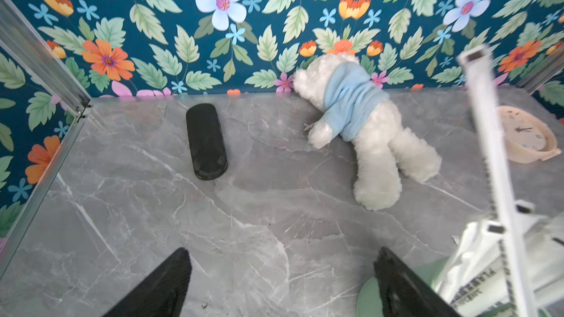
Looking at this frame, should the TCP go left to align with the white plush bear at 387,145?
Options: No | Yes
No

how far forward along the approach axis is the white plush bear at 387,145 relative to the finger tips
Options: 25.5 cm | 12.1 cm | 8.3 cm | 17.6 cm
25.5 cm

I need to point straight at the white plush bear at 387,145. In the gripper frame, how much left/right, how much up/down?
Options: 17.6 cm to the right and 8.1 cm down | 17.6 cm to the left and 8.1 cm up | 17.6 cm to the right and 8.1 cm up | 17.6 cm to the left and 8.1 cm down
17.6 cm to the right and 8.1 cm down

